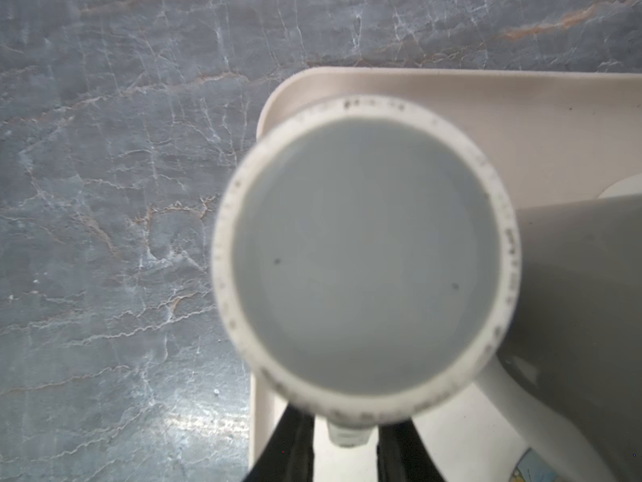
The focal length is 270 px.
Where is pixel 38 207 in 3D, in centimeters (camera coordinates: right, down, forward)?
(-15.6, -1.8, 16.6)

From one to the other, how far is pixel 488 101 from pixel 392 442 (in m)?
0.156

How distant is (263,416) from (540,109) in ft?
0.707

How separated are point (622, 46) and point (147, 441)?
33.6 cm

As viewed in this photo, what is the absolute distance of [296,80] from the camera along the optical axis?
137mm

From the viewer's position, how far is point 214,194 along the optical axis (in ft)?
0.516

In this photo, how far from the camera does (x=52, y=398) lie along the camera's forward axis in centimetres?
16.7

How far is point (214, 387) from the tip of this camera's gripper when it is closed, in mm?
95

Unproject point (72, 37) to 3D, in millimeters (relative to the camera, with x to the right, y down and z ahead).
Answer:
(-140, -108, 163)

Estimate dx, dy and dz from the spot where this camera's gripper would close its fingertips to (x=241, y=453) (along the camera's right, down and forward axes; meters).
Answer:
(-0.050, 0.062, 0.062)

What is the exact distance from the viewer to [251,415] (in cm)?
14.5

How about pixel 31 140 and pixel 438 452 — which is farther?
pixel 31 140

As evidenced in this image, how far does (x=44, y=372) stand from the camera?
168 mm

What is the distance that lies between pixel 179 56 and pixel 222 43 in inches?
1.00

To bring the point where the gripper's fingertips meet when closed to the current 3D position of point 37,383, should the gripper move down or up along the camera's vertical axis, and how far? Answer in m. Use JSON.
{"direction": "down", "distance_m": 0.026}

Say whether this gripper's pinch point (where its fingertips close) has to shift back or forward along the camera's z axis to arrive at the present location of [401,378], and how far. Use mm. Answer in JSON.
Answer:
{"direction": "back", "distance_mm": 51}

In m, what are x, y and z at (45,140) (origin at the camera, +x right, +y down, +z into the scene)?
(-0.153, -0.053, 0.165)

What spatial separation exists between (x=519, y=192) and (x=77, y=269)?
248 mm

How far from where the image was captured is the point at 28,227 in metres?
0.167

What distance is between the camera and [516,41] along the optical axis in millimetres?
140

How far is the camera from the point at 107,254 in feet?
0.536

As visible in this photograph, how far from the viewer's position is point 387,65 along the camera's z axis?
0.480 feet

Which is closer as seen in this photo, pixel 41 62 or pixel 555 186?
pixel 555 186

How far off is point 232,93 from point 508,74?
0.149 m
